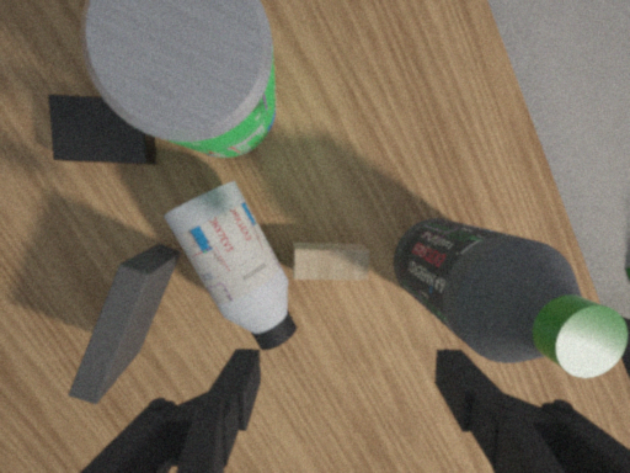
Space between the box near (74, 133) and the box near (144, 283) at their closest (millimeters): 56 mm
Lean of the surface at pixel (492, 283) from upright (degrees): 36°
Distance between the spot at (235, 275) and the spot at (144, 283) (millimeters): 50 mm
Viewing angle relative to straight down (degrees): 11°
